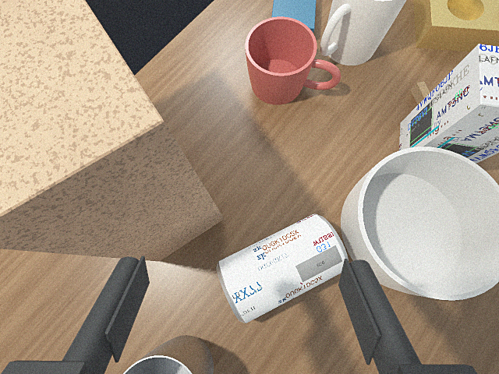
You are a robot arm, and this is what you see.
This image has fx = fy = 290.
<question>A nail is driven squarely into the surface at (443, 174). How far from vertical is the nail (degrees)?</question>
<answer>~88 degrees.</answer>
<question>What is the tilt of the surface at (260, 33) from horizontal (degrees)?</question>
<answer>~87 degrees.</answer>
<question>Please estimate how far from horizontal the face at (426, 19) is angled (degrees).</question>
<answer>~90 degrees.</answer>
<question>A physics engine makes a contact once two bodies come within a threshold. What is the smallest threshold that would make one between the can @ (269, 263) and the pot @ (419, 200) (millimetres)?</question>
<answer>~16 mm.</answer>
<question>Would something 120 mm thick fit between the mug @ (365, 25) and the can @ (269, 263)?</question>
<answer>Yes.</answer>
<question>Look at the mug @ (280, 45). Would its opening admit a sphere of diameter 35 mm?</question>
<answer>Yes.</answer>
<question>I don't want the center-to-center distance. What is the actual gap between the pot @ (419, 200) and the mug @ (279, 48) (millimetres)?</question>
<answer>~113 mm.</answer>
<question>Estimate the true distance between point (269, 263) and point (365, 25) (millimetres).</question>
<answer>~293 mm.</answer>
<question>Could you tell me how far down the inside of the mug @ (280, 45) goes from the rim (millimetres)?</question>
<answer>~63 mm.</answer>
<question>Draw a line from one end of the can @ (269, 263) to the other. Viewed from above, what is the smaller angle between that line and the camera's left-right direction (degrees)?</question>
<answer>~26 degrees.</answer>
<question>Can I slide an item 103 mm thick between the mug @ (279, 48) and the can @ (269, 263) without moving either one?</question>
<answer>Yes.</answer>
